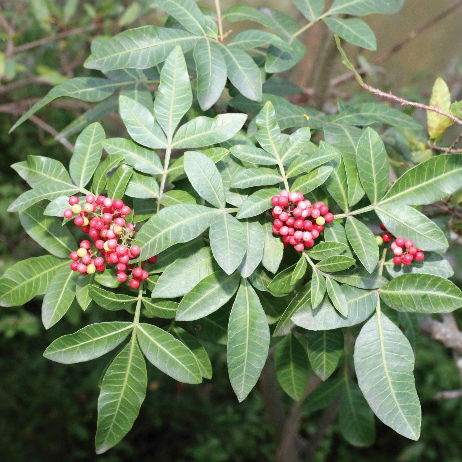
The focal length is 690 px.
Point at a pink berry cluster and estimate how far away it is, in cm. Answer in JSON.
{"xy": [106, 238], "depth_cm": 32.6}
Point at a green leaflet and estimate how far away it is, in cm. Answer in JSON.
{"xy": [246, 341], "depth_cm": 31.8}
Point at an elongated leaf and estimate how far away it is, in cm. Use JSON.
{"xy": [387, 375], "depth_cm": 31.8}
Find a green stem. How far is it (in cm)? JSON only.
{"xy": [355, 212], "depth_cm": 33.7}
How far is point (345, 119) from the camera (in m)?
0.388
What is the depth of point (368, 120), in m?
0.388
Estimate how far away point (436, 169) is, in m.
0.330
